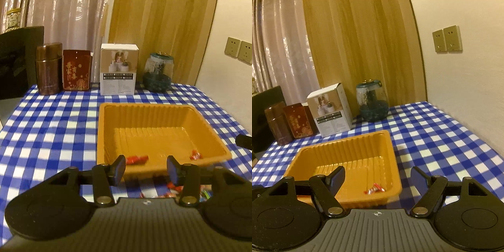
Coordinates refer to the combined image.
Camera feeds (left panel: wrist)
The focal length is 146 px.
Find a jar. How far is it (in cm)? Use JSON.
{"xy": [158, 72], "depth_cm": 55.8}
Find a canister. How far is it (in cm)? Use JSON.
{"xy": [48, 69], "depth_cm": 41.1}
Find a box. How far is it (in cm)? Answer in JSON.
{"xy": [118, 69], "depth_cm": 48.5}
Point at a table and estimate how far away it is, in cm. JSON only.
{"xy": [53, 124], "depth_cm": 34.3}
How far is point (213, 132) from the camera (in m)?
0.334
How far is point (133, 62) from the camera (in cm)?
48.4
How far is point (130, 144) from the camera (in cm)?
34.7
